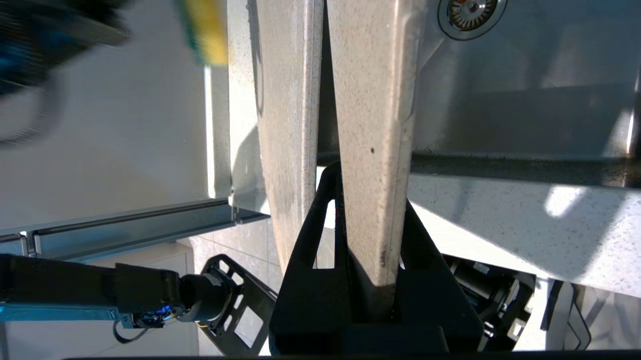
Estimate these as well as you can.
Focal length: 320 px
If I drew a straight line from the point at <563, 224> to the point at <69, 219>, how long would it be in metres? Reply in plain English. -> Best guess: 0.698 m.
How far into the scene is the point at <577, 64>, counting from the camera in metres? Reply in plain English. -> Maybe 0.447 m.
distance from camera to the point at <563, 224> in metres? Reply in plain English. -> Approximately 0.325 m.
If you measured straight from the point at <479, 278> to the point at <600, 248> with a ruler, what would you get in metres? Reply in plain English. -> Approximately 0.795 m.
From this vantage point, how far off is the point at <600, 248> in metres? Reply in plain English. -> It's roughly 0.309 m from the lens.
